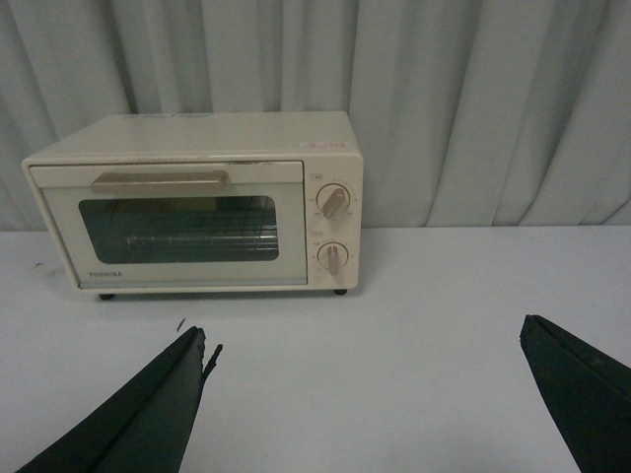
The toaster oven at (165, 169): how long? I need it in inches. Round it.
About 13 in, I think.
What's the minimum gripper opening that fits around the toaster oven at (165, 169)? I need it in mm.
227 mm
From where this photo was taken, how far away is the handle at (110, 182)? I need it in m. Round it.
That's 0.38 m.
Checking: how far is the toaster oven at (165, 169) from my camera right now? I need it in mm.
384 mm from the camera.
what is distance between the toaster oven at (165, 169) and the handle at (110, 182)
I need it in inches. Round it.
Just about 2 in.
